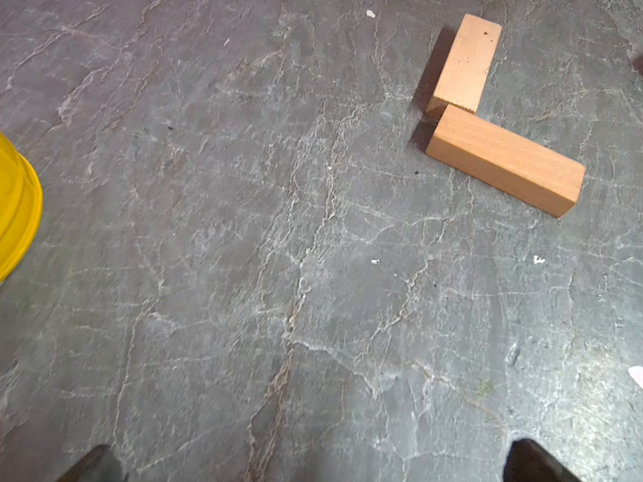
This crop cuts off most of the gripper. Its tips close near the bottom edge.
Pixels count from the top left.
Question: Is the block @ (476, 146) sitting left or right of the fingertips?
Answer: Right.

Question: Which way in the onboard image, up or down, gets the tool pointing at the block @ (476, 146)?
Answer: Up.

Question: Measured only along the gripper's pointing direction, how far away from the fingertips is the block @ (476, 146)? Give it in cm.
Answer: About 14.1 cm.

